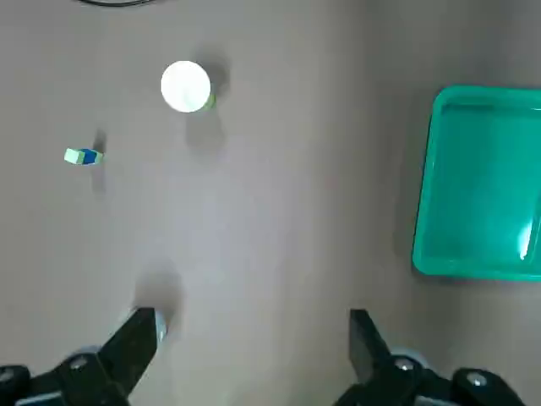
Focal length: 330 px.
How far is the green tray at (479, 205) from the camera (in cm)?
57.7
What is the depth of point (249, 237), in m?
0.62
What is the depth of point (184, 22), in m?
0.56
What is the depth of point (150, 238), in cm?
62.6
